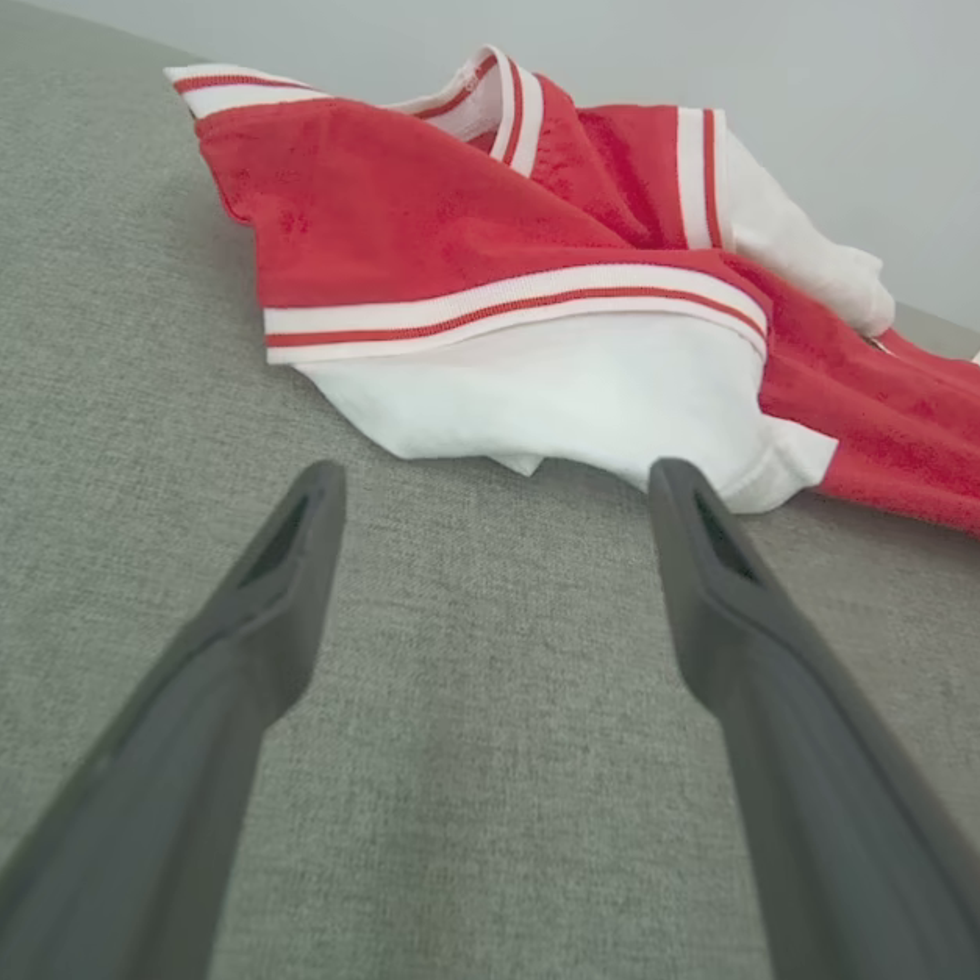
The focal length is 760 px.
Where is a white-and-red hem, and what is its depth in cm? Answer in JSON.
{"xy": [407, 325], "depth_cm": 19.9}
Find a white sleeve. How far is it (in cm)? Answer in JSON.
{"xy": [769, 232], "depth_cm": 26.6}
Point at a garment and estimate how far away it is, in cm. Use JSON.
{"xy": [560, 291], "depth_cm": 20.7}
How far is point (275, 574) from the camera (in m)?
0.087
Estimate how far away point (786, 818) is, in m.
0.065
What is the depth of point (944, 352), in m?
0.404
